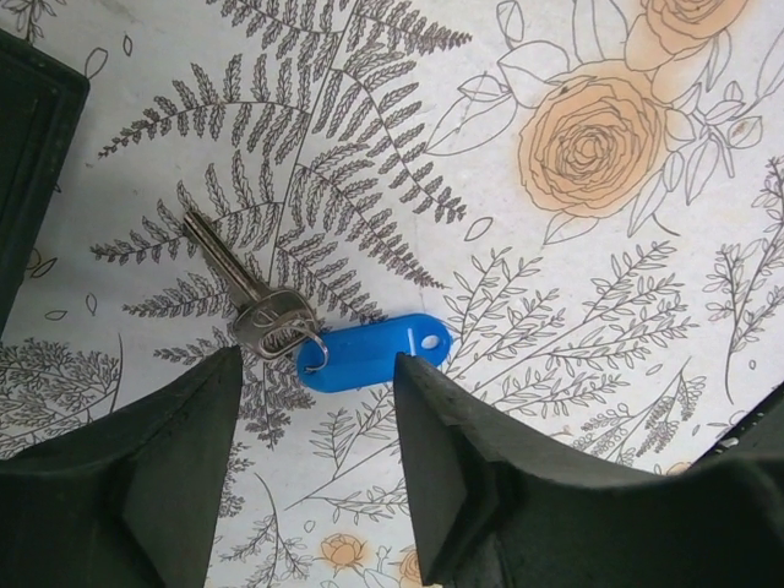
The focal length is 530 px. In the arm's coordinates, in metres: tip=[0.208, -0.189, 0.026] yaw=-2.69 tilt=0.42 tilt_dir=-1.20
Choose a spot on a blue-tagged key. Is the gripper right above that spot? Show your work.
Blue-tagged key: pixel (369, 352)
Spot straight below the gripper: (312, 340)
Offset right in the picture ≈ 0.017 m
Offset up in the picture ≈ -0.003 m
Picture right, in the arm's axes = (cos(yaw), sin(yaw)) = (cos(-2.69), sin(-2.69)) = (-0.900, -0.436)
Picture up, in the arm's axes = (-sin(yaw), cos(yaw)) = (0.436, -0.900)
Move = offset right × picture right + offset up × picture up = 0.017 × (-0.900, -0.436) + (-0.003) × (0.436, -0.900) = (-0.017, -0.005) m
New position = tip + move = (0.208, -0.189) + (-0.017, -0.005) = (0.191, -0.194) m
Distance to move = √((-0.017)² + (-0.005)²) = 0.018 m
Lined up (within 0.02 m)? 0.018 < 0.02, so yes
